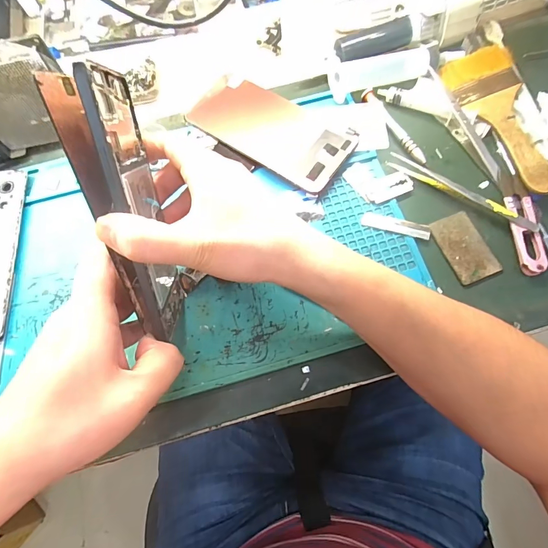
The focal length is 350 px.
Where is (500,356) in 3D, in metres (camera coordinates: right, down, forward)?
(0.132, 0.048, 0.199)

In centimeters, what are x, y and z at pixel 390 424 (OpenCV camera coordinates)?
(16.3, 21.2, 48.4)

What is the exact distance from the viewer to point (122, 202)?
0.194 meters

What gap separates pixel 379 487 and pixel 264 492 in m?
0.149

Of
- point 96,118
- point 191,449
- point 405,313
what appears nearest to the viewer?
point 96,118

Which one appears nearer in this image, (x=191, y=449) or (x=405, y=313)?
(x=405, y=313)

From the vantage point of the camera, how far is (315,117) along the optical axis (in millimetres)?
341

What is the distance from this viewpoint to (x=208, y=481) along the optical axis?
43.8cm

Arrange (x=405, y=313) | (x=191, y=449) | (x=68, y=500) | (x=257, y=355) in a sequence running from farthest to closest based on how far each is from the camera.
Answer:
(x=68, y=500)
(x=191, y=449)
(x=257, y=355)
(x=405, y=313)

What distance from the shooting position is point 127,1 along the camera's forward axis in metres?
0.423

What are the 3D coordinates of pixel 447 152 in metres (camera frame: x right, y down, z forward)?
(0.165, -0.116, 0.333)

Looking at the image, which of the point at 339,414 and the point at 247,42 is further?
the point at 339,414

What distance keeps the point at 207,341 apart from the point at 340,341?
106 mm

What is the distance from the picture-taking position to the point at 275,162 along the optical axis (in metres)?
0.328

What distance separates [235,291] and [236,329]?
3.2cm

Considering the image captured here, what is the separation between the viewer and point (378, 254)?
0.298 metres

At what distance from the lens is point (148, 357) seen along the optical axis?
7.90 inches

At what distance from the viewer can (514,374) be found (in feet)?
0.651

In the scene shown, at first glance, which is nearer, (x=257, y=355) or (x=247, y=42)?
(x=257, y=355)

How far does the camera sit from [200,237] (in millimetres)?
194

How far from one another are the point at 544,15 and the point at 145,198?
47.2 centimetres

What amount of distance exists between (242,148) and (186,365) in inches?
8.09

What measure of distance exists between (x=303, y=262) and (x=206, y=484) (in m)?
0.372
